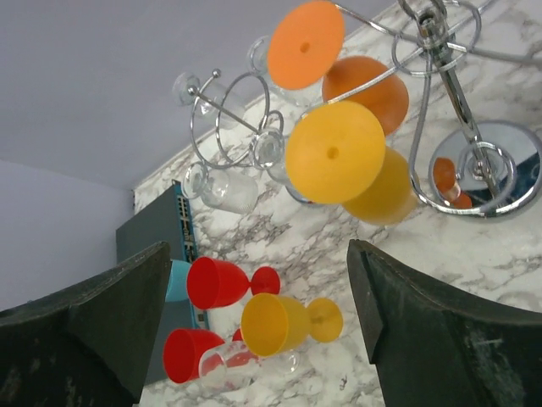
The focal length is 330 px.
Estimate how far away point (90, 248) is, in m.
0.940
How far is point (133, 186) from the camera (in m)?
1.090
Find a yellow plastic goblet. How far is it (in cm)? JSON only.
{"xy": [277, 322], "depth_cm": 48.6}
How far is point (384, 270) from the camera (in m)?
0.104
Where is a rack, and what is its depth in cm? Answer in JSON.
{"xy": [495, 154], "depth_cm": 45.3}
